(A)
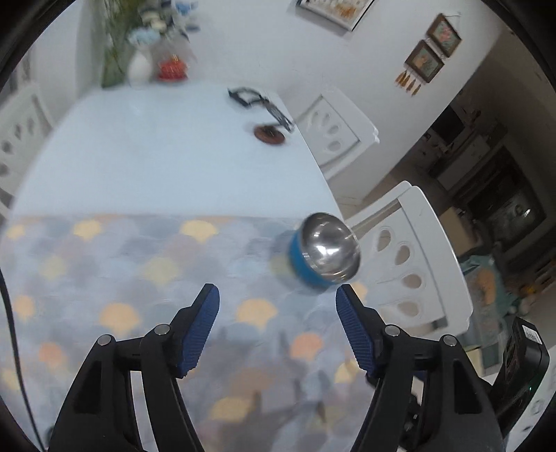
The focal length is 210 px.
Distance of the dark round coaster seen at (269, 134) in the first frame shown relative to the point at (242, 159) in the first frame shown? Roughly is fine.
roughly 6 inches
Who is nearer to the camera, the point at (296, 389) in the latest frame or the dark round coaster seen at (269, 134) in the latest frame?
The point at (296, 389) in the latest frame is nearer.
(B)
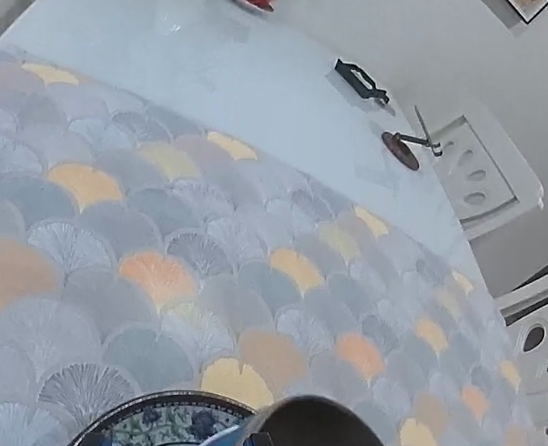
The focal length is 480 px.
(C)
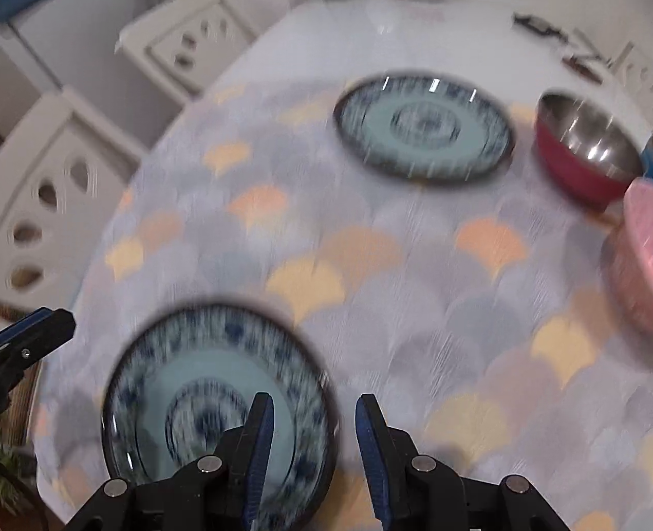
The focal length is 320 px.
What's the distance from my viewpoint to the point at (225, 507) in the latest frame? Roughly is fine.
It's about 2 inches away.
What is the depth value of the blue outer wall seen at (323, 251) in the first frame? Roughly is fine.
Estimated at 14 inches.
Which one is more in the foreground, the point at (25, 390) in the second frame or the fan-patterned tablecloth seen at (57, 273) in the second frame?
Should be the point at (25, 390) in the second frame.
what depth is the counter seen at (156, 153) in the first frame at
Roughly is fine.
The depth is 15 inches.
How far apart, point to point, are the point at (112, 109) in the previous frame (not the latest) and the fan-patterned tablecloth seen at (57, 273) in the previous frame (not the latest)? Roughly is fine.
Close to 8 inches.
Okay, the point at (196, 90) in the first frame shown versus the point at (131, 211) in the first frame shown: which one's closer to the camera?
The closer one is the point at (131, 211) in the first frame shown.
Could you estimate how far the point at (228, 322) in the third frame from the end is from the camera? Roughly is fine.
10 inches.
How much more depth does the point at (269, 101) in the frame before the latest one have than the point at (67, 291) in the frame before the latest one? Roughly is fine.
About 16 inches further away.
